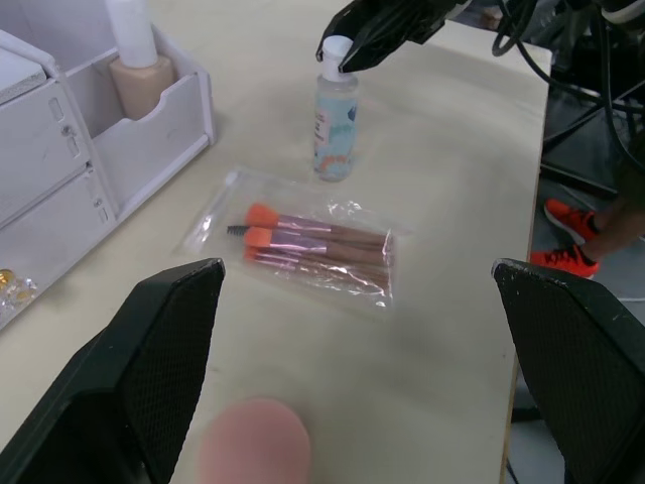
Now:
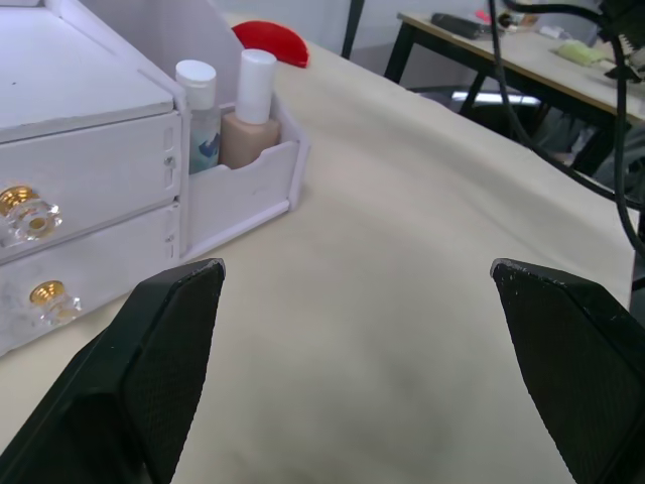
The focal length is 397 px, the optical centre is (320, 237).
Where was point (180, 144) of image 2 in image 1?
[72, 111]
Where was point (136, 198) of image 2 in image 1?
[47, 174]
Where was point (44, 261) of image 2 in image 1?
out of view
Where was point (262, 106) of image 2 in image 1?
[146, 45]
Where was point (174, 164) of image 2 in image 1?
[73, 132]
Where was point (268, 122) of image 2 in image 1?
[158, 60]
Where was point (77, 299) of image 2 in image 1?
[29, 280]
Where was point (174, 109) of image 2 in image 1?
[49, 78]
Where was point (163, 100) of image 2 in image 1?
[33, 72]
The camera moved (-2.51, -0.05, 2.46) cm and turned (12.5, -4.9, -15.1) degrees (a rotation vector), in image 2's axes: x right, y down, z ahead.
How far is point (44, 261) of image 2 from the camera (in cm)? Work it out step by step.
In image 1: out of view, so can't triangulate
Depth by eye: about 18.2 cm
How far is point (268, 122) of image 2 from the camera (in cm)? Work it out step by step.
In image 1: (158, 60)
Lens distortion: small
With the camera's turn undone = (158, 60) rotated by (-12.5, 4.9, 15.1) degrees = (242, 131)
Disparity in x = 242 - 268 = -26 px
Pixels from centre = 242 - 320 = -78 px
Depth = (focal length * move right - pixels from centre * move ahead) / disparity = (397 * (-2.51) - (-78) * 2.46) / (-26) = (-996.47 - (-191.88)) / (-26) = -804.59 / (-26) = 30.9 cm
